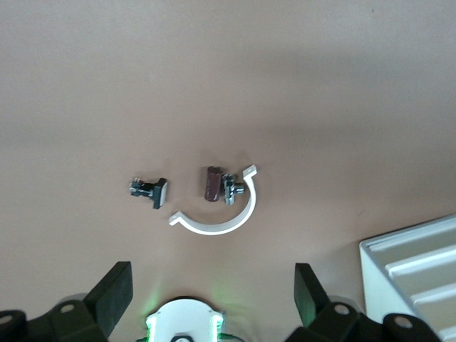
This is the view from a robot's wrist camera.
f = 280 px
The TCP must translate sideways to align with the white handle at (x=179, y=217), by nine centimetres to the left.
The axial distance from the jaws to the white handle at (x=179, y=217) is thirty-eight centimetres.
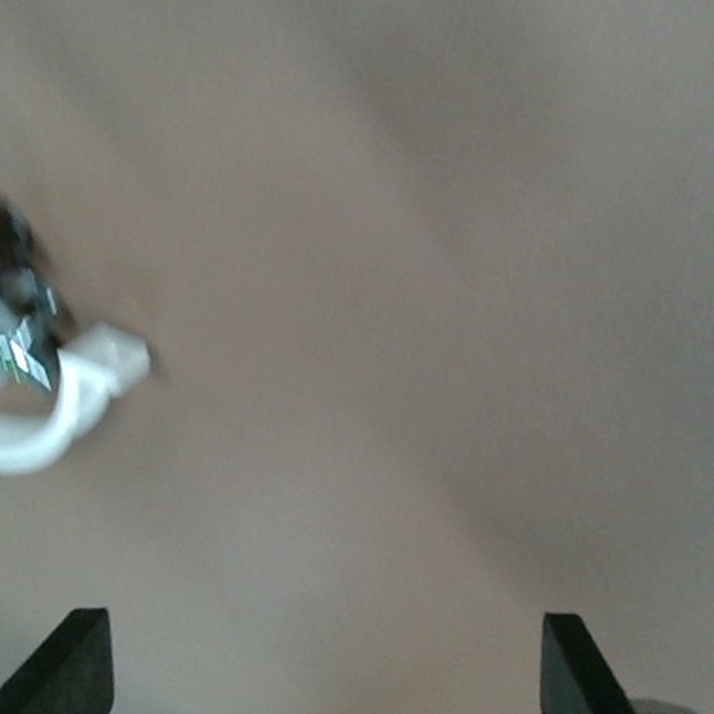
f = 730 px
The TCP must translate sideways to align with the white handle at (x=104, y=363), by ten centimetres to the left.
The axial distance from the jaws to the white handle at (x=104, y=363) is fourteen centimetres.
